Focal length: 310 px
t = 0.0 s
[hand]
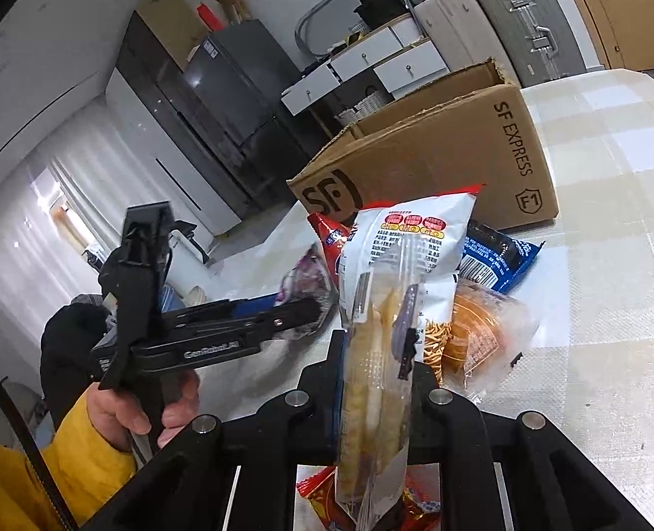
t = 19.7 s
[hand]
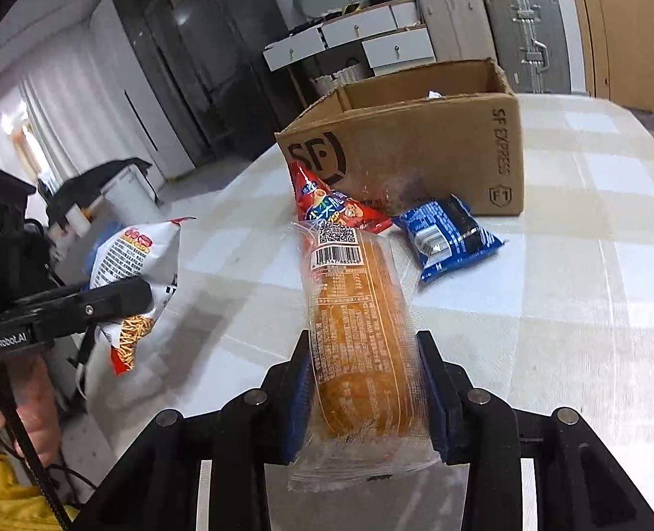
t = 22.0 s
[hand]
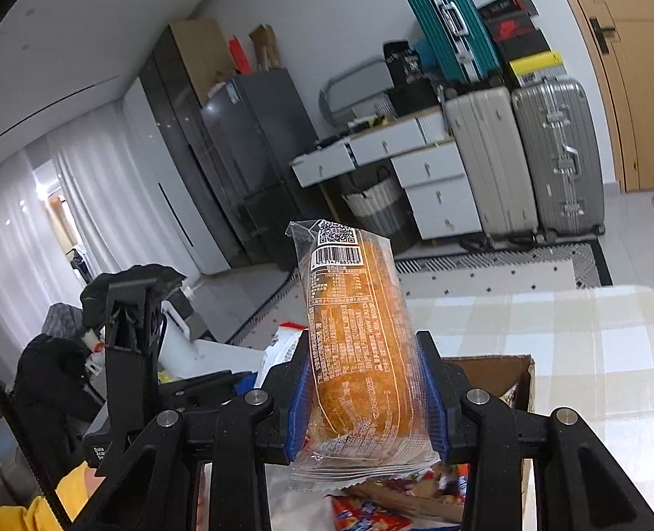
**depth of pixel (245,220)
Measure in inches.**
roughly 112.3 in

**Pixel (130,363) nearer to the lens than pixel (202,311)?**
yes

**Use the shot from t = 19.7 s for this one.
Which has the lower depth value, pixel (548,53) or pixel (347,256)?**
pixel (347,256)

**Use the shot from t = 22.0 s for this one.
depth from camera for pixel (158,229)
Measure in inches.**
roughly 136.3 in

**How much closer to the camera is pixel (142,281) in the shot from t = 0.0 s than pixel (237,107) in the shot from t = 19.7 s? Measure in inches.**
81.9 in

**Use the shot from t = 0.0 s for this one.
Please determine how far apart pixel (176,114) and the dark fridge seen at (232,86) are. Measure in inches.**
roughly 37.1 in

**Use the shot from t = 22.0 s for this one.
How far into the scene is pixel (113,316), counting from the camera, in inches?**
roughly 5.2 in

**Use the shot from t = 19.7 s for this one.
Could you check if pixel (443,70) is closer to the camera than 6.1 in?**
no

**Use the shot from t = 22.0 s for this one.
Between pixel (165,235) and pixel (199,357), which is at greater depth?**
pixel (165,235)

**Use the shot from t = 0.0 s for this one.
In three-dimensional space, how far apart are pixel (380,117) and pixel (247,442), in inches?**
roughly 14.3 in

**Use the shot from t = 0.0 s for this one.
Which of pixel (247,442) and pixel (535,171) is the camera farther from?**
pixel (535,171)

